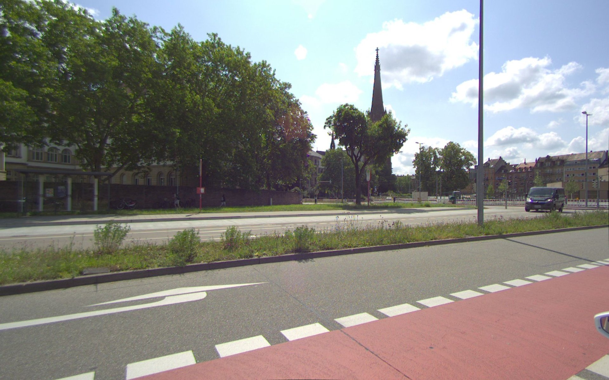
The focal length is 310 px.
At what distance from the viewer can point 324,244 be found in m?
7.60

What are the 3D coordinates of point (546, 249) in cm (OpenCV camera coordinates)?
(631, 145, 820)

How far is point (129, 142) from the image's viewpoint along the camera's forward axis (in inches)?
1219

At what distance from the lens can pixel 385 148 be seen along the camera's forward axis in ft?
110

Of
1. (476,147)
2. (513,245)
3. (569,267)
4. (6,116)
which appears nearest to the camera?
(569,267)

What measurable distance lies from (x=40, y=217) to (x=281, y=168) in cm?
2987

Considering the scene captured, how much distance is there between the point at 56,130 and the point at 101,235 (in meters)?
23.4

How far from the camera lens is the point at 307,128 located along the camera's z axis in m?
47.4

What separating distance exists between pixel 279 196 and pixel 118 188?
87.4ft

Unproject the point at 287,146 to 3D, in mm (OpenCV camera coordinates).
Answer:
(-2838, -6421, 45392)

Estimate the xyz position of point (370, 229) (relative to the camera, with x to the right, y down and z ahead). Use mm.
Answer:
(1861, 1052, 9148)

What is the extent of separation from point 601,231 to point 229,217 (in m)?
17.7

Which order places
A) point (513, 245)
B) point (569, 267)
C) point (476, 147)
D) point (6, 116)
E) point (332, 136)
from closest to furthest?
point (569, 267) → point (513, 245) → point (476, 147) → point (6, 116) → point (332, 136)

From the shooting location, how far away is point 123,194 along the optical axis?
29118mm

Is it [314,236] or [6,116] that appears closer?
[314,236]

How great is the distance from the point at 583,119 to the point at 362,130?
3328 centimetres

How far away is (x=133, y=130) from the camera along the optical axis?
27278 mm

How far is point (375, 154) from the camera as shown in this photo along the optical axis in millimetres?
34251

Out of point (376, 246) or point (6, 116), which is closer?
point (376, 246)

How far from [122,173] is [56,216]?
4231 centimetres

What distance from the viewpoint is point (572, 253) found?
7801 millimetres

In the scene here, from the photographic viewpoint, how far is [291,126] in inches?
1844

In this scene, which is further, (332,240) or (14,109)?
(14,109)
